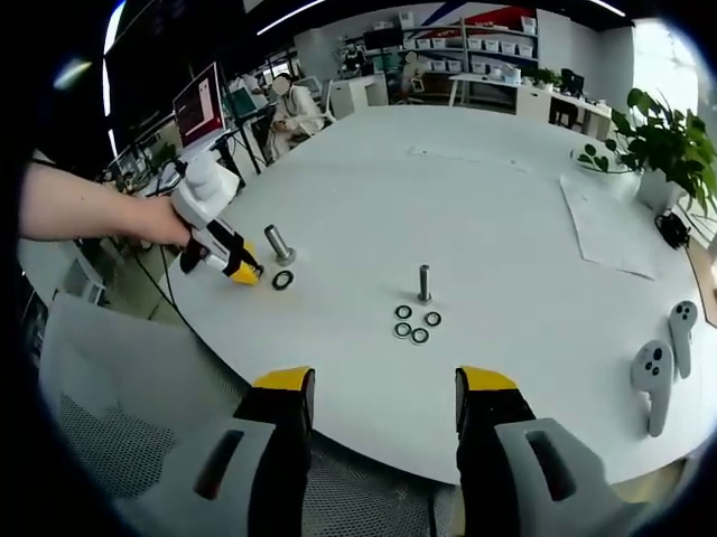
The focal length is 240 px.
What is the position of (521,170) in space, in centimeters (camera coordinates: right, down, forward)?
(33.1, -21.9, 43.5)

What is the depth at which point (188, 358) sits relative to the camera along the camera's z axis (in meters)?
0.263

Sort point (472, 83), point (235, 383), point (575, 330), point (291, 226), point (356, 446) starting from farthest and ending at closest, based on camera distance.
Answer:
point (472, 83)
point (291, 226)
point (235, 383)
point (575, 330)
point (356, 446)

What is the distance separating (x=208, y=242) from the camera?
246mm

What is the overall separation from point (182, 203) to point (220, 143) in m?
0.498

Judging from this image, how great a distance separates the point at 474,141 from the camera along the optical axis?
1.827 feet

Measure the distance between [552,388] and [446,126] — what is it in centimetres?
76.6

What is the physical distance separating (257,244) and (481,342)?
401 mm

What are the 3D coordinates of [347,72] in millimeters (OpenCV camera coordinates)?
(-591, -4061, 3684)

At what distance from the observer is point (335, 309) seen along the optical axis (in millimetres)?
288

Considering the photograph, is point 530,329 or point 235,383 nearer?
point 530,329

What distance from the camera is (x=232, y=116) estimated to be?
1381 millimetres

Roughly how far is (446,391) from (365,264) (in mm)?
195

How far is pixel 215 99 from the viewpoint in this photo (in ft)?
1.486

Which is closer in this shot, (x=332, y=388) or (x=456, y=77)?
(x=332, y=388)

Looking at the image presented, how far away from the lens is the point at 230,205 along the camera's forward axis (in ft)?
1.835

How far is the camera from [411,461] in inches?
6.36
